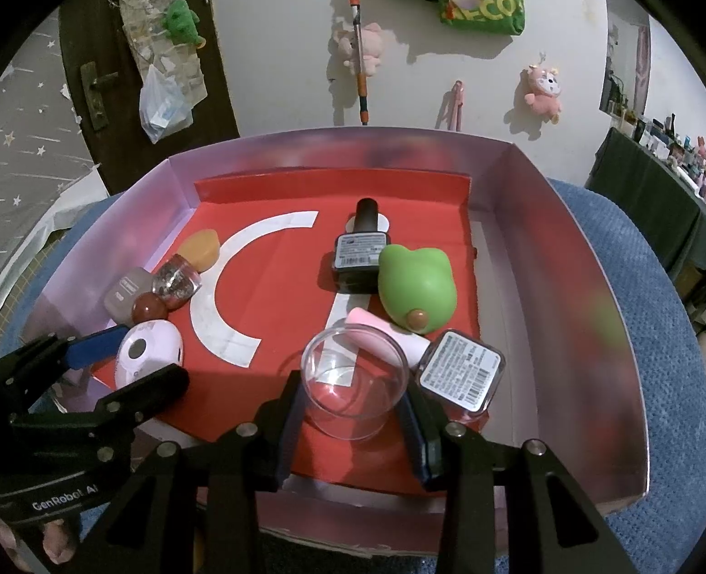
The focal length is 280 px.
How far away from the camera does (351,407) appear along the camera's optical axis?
0.396 feet

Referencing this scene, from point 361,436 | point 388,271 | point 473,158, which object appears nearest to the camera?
point 361,436

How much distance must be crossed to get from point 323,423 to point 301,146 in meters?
0.196

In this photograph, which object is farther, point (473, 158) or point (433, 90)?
point (433, 90)

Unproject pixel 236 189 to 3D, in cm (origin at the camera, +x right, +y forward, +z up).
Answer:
(-10.8, 23.4, 9.3)

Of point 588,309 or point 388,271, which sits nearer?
point 588,309

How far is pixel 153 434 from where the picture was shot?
0.355ft

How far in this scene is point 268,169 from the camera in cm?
21.9

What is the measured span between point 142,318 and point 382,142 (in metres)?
0.208

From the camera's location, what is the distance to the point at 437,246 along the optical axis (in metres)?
0.183

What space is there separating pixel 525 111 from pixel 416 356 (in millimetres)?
1302

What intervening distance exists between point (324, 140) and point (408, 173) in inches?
2.74

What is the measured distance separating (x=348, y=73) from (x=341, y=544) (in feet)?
4.384

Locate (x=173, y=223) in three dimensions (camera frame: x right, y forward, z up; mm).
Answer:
(-185, 240, 69)

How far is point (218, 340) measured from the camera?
149 mm

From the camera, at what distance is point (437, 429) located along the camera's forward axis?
0.252ft

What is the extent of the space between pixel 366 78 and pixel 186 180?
0.958 meters

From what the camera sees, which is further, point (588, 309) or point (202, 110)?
point (202, 110)

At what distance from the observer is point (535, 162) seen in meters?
1.010

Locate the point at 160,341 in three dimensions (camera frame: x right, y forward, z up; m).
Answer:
(-0.104, 0.123, -0.028)

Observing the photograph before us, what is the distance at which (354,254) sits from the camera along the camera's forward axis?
0.519 ft

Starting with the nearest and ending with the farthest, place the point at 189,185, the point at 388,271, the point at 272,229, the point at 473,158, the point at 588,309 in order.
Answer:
1. the point at 588,309
2. the point at 388,271
3. the point at 473,158
4. the point at 272,229
5. the point at 189,185

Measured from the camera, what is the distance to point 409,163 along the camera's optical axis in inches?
7.74
